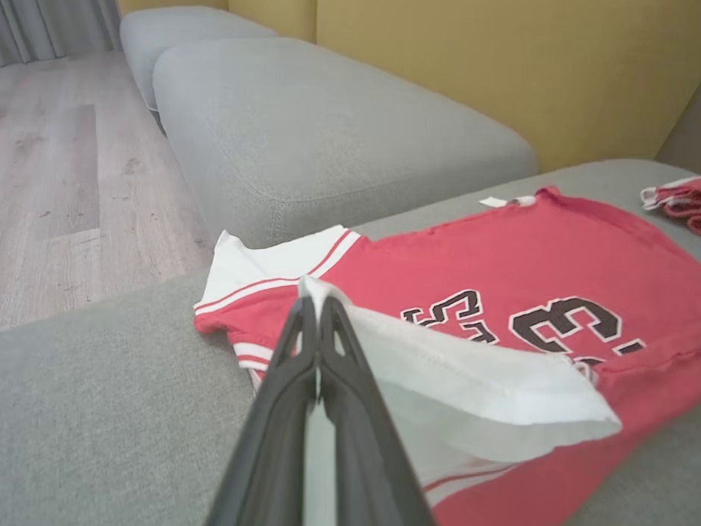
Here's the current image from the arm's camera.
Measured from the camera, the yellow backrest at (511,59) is 76.3 cm away.
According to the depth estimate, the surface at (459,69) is 87.6 cm from the camera.
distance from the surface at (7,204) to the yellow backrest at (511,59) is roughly 139.8 cm
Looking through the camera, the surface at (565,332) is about 27.0 cm away.
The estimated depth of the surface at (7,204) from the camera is 100.7 cm.
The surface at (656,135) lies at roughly 76.4 cm from the camera.
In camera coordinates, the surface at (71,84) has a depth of 197.0 cm.
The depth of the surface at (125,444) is 18.8 cm.
